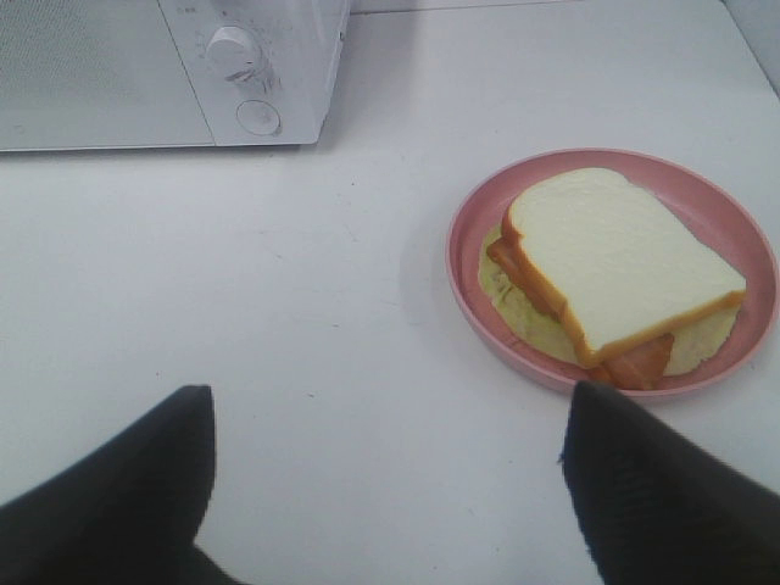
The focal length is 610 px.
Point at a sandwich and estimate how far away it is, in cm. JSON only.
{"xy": [594, 273], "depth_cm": 37.0}
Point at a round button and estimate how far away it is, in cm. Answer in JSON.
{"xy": [258, 116], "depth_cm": 50.9}
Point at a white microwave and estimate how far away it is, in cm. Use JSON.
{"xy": [101, 73], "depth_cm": 48.6}
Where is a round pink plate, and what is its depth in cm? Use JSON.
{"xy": [702, 206], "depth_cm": 44.0}
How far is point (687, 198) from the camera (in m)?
0.446
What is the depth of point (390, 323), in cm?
42.3
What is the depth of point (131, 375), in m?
0.415
